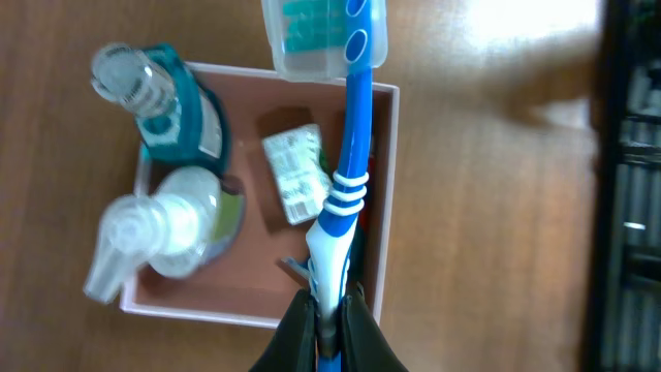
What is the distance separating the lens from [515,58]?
361mm

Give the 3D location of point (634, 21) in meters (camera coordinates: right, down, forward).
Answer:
(0.315, -0.173, 0.347)

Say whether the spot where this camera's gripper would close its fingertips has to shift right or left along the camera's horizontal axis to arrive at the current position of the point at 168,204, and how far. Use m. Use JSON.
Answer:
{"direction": "left", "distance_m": 0.103}

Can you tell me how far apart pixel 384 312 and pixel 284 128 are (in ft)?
0.706

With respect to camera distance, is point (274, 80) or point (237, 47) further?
point (237, 47)

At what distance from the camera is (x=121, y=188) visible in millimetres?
341

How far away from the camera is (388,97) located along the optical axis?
0.887ft

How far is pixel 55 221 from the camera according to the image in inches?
13.26

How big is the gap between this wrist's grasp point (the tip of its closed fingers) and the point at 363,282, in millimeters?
240

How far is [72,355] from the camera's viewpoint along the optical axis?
0.331 metres

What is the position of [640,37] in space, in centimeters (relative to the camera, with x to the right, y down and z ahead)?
(31.9, -15.4, 34.4)

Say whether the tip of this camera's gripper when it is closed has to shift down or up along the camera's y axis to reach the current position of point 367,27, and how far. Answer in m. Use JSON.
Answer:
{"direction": "up", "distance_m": 0.063}

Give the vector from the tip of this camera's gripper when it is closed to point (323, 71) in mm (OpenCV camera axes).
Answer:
(-1, -57, -28)

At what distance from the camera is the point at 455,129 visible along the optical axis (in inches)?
13.97

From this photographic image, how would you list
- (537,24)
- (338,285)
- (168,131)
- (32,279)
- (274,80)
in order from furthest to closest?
(537,24), (32,279), (274,80), (168,131), (338,285)

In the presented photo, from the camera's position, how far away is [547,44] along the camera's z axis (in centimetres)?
36.3

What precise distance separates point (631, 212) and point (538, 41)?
0.666ft

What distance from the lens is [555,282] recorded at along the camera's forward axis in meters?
0.351

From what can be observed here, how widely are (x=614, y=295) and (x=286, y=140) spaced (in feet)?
1.194

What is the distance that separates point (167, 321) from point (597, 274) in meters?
0.449

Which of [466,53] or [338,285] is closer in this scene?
[338,285]

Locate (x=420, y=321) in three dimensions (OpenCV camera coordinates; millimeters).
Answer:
(91, 139, 344)

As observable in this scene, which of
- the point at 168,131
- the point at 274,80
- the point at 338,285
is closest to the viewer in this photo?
the point at 338,285

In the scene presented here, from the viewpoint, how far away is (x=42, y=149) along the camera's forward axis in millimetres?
340

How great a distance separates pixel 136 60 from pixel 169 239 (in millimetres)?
103

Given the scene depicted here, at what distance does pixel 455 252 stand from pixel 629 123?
0.223 m
